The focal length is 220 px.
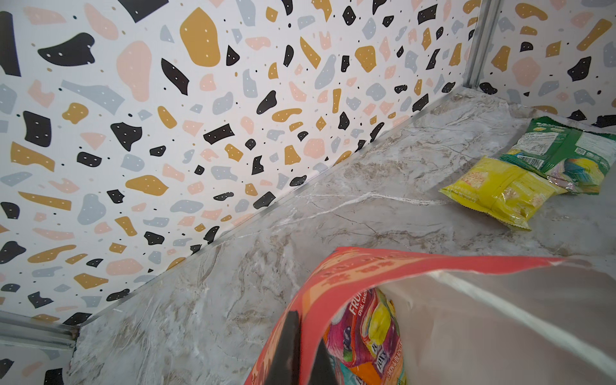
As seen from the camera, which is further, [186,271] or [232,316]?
[186,271]

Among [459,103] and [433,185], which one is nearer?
[433,185]

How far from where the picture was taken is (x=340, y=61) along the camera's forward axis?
43.9 centimetres

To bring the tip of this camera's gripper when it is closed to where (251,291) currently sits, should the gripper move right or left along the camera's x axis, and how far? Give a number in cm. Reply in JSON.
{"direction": "left", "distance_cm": 10.1}

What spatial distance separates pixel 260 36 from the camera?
0.356 m

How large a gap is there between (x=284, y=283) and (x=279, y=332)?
32.7 centimetres

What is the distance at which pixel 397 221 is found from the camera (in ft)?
1.344

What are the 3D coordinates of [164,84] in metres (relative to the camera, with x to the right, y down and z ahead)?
(-0.220, -0.171, 0.336)

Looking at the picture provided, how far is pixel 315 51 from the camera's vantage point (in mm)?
407

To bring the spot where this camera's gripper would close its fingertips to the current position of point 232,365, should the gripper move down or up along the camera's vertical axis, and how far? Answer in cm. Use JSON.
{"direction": "down", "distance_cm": 19.5}

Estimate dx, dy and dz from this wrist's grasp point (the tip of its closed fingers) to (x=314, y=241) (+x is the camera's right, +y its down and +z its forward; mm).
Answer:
(19, 26, 341)

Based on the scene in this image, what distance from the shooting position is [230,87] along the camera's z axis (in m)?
0.380

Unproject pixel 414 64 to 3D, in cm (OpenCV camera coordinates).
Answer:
(26.7, -31.1, 52.3)

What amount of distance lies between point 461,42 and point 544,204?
0.429m

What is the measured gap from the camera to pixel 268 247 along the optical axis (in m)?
0.456

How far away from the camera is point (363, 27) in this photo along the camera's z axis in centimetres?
42.1

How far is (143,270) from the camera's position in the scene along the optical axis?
20.23 inches

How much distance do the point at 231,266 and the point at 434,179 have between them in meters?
0.455

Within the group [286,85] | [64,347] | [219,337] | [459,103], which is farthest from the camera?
[459,103]

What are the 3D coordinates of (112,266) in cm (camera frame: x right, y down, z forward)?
(-42.1, 13.4, 47.2)

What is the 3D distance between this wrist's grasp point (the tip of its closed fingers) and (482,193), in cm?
38.6

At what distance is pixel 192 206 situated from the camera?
0.478 metres

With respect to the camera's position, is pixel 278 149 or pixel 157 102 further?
pixel 278 149

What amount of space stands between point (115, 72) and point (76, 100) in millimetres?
65

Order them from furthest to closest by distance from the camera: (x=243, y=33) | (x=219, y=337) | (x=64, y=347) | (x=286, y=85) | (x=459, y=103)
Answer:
(x=459, y=103), (x=64, y=347), (x=286, y=85), (x=219, y=337), (x=243, y=33)

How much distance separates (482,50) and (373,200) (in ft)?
1.646

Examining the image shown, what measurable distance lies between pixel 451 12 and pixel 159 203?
2.466ft
